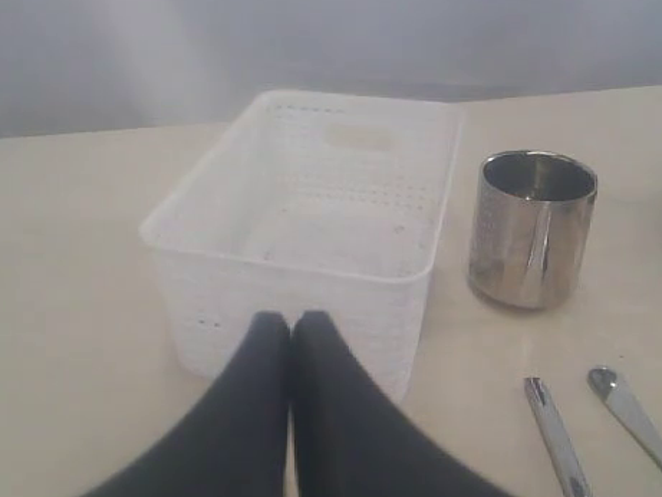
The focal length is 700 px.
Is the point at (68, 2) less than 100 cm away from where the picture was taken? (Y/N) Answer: Y.
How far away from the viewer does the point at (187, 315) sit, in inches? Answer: It's 14.1 in away.
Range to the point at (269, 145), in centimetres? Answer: Somewhere near 52.9 cm.
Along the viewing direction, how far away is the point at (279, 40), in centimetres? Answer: I'd estimate 94.1 cm.
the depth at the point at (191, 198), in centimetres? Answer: Looks like 40.1 cm.
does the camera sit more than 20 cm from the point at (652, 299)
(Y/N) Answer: Y.
